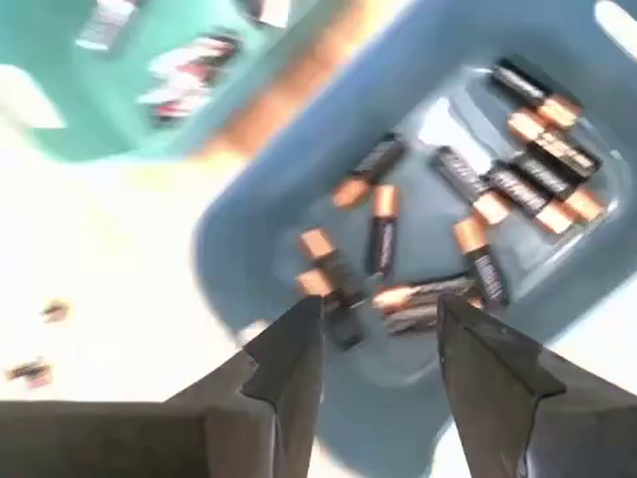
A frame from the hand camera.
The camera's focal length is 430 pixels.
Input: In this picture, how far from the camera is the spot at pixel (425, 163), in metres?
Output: 0.231
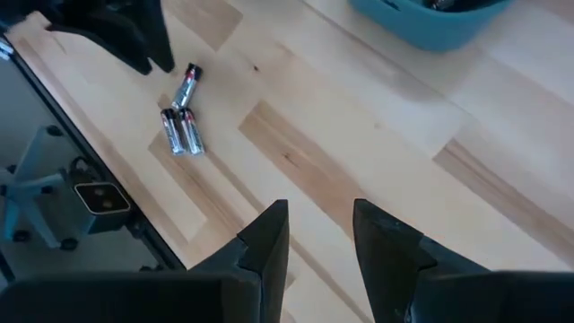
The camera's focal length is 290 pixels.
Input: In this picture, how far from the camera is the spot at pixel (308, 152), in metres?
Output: 0.262
